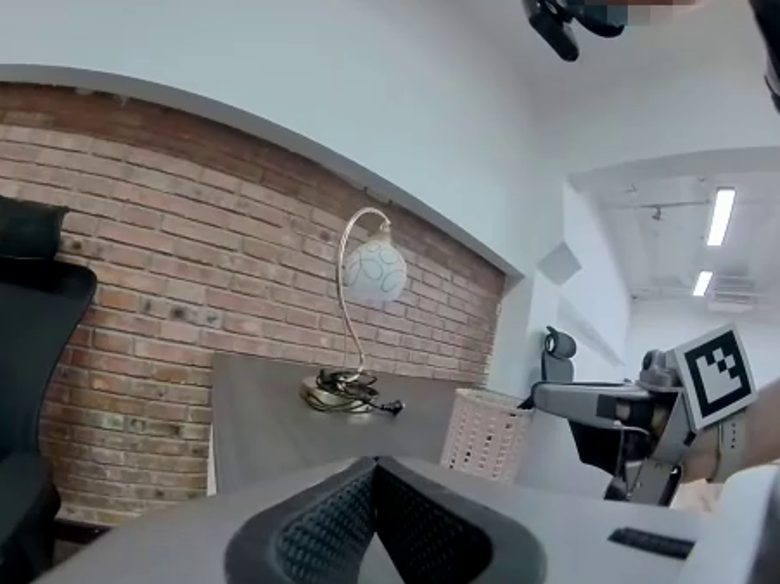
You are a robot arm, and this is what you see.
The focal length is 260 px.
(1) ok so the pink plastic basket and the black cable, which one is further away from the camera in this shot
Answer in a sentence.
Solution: The black cable, it's more distant.
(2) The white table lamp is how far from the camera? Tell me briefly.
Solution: Depth: 49.8 cm.
